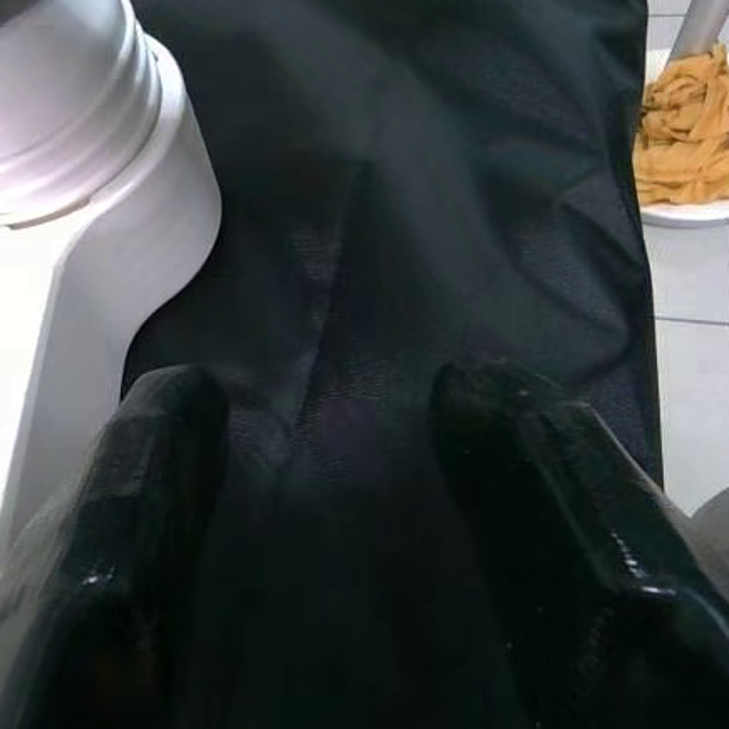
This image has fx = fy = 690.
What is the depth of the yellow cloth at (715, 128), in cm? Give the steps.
Actual span ~ 18.7 cm
Opposite edges: (705, 54), (726, 197)
Span in pixels = sqrt((726 - 705)**2 + (197 - 54)**2) = 145 px
Distance from the camera = focal length * actual span / span in pixels = 690 * 18.7 / 145 = 89.0 cm
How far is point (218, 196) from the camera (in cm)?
13.7
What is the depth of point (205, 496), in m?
0.087
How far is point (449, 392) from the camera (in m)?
0.100
